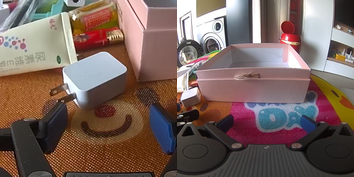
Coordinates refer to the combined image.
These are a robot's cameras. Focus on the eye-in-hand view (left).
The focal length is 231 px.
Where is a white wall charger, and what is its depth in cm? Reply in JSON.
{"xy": [95, 80], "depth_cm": 17.0}
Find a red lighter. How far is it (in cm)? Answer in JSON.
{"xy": [98, 39], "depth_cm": 23.9}
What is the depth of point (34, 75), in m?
0.204
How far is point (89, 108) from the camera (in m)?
0.172
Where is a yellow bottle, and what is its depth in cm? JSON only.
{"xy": [93, 16], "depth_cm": 26.1}
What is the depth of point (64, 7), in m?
0.267
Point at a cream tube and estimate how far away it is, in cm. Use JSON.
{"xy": [9, 54], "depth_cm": 18.2}
